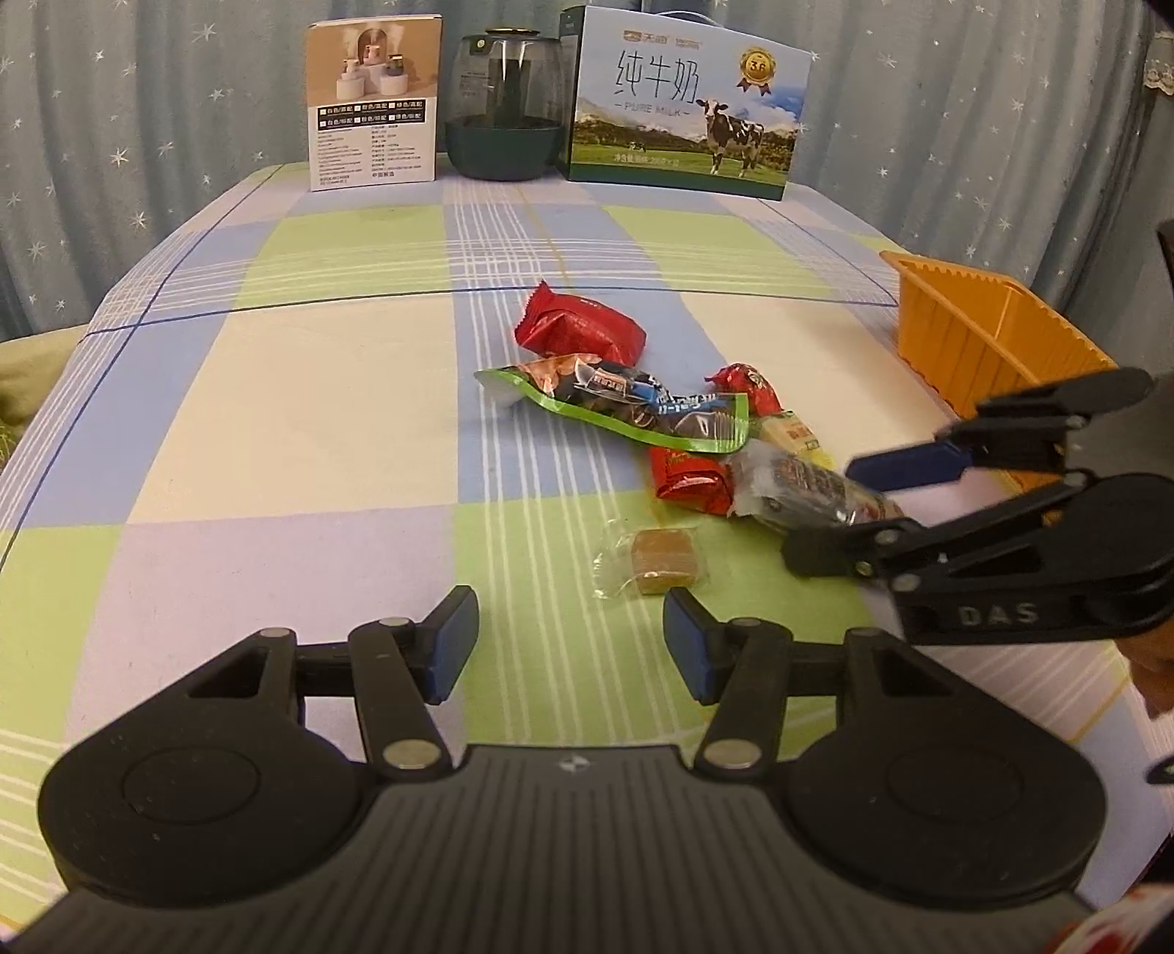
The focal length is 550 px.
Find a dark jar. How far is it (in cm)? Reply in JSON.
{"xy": [507, 118], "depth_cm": 47.3}
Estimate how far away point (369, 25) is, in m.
0.368
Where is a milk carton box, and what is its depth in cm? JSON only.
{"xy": [683, 111], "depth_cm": 49.5}
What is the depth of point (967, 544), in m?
0.120
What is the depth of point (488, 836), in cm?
4.7
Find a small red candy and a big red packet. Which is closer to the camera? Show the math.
Small red candy: at (690, 481), depth ≈ 20.0 cm
Big red packet: at (580, 331), depth ≈ 25.3 cm
Compare the depths: 20.0 < 25.3
Closer to the camera: small red candy
